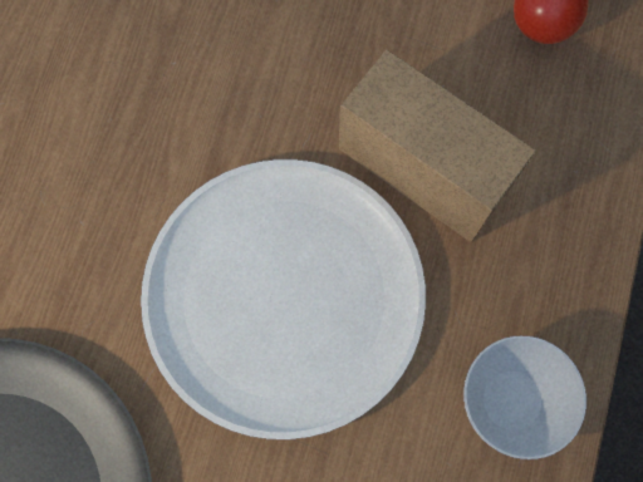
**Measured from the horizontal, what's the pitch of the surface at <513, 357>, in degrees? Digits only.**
58

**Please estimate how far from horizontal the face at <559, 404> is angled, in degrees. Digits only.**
59

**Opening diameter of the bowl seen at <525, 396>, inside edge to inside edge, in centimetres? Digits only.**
7.9

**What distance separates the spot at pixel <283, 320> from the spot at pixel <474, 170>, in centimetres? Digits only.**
17.9

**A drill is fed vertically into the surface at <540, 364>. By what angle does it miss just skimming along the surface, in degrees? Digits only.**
31

